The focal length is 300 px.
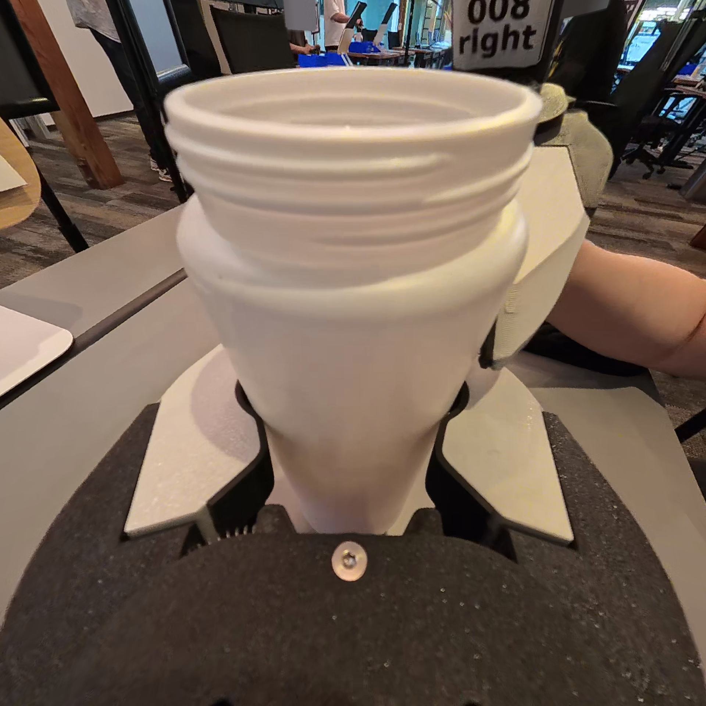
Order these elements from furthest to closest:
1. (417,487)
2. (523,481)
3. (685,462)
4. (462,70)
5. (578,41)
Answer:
(578,41) → (685,462) → (417,487) → (462,70) → (523,481)

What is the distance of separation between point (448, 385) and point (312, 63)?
4.777 m

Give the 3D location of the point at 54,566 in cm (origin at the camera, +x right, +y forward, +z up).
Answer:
(-5.2, 5.1, -3.7)

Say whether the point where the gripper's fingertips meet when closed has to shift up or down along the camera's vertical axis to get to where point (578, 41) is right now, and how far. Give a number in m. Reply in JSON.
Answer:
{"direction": "up", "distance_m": 1.417}

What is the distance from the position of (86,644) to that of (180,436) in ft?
0.128

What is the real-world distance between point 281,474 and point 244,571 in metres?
0.199

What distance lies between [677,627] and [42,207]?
3.236m

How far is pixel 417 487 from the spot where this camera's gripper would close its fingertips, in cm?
15.5

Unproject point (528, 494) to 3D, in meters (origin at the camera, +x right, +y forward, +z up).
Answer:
(0.038, 0.064, -0.031)

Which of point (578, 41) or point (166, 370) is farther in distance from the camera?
point (578, 41)

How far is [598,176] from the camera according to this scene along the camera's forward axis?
0.096 metres

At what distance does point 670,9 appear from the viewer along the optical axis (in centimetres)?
388.8

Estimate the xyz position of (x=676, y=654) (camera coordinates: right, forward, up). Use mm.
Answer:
(47, 43, -44)

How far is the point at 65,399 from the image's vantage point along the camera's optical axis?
0.882 ft

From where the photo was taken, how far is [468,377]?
0.326ft

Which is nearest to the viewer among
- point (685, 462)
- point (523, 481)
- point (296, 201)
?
point (296, 201)

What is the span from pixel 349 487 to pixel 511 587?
0.056 m

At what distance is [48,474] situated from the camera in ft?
0.735

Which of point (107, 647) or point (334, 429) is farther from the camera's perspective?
point (334, 429)

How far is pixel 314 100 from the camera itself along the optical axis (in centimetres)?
6.9

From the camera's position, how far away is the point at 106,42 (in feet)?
6.360

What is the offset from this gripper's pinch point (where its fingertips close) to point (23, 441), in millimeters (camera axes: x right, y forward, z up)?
(-266, 95, -79)

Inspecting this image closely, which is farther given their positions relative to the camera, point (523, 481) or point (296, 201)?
point (523, 481)

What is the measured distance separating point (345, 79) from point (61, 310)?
440mm

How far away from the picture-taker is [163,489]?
63mm

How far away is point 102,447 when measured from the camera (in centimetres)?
24.0

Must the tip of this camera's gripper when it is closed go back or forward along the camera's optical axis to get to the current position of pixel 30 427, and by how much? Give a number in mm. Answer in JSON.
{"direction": "forward", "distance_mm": 104}
